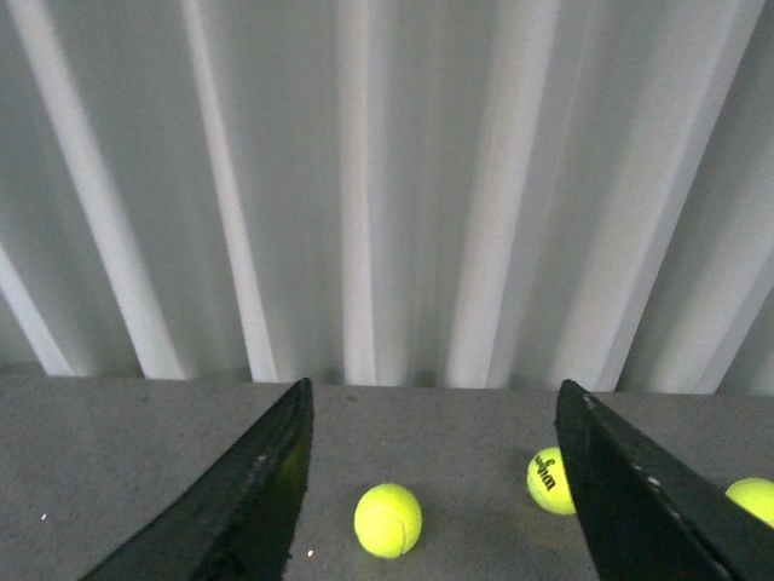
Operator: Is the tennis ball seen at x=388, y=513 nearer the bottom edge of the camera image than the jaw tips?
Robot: Yes.
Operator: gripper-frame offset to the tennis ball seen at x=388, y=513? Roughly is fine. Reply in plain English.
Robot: 1 centimeter to the left, 33 centimeters down and 21 centimeters forward to reach the tennis ball seen at x=388, y=513.
